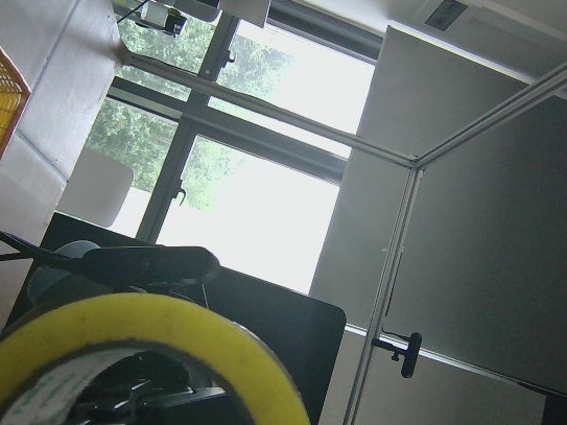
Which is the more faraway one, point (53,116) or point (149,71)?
Point (149,71)
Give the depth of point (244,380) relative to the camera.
Roughly 5.9 in
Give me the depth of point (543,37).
Roughly 90.0 in
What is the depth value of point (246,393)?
Roughly 5.9 in
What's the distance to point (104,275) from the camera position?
Roughly 12.6 in
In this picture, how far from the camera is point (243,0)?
Roughly 50.0 in
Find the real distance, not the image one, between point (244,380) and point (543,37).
Roughly 103.0 in
